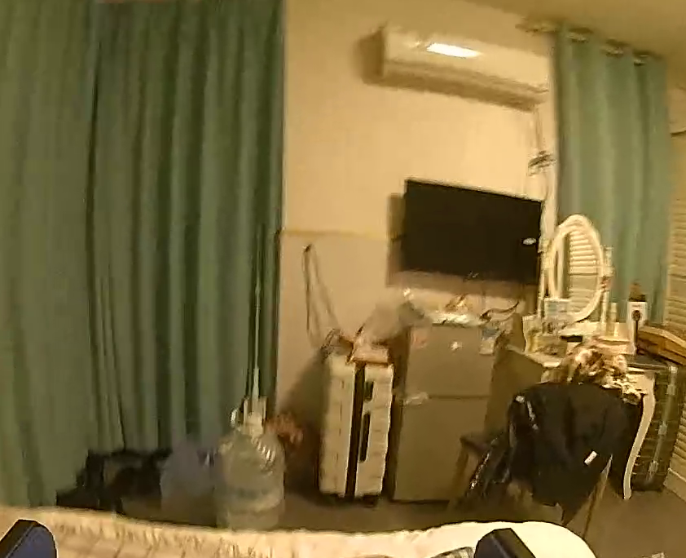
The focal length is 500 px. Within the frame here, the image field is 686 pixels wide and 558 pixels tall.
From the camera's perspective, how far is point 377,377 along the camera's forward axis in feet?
6.58

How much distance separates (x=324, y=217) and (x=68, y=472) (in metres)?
1.68

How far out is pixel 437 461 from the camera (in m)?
2.09

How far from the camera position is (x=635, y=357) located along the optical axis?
230.6cm

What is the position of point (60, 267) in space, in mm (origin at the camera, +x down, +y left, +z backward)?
(-90, 1190, -1911)

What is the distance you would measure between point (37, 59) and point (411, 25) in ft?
5.89

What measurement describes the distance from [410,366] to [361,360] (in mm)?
210

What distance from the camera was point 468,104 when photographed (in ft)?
8.09

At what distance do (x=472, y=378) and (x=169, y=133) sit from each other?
5.963ft

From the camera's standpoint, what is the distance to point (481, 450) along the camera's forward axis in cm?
164.7

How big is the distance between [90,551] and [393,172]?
2.17 metres

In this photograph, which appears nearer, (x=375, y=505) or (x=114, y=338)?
(x=375, y=505)

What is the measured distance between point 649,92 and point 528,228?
52.11 inches

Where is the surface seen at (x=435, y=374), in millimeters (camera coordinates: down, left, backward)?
(393, -397, -2084)

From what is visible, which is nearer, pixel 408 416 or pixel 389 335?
pixel 408 416

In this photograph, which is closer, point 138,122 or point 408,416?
point 408,416

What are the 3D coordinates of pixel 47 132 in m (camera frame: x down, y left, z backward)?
(-0.655, 1.152, -1.736)

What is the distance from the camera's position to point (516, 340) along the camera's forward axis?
2379mm

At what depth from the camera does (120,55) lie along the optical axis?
7.344 feet

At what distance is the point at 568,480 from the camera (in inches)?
51.95

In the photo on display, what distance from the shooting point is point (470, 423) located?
211.2cm
